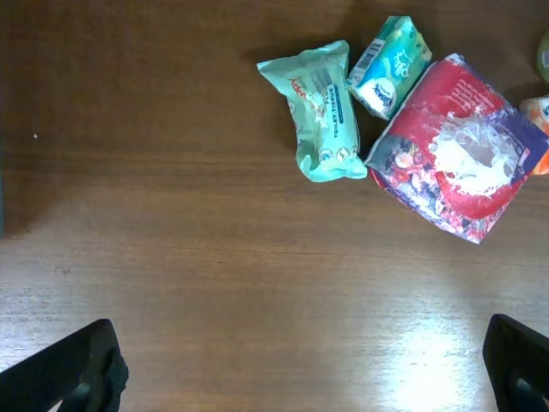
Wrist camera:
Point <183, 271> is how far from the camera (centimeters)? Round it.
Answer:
38
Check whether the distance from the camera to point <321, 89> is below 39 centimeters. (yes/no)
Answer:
yes
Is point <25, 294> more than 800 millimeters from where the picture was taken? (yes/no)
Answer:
no
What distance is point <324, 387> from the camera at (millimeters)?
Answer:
409
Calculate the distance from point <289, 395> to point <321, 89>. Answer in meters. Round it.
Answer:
0.32
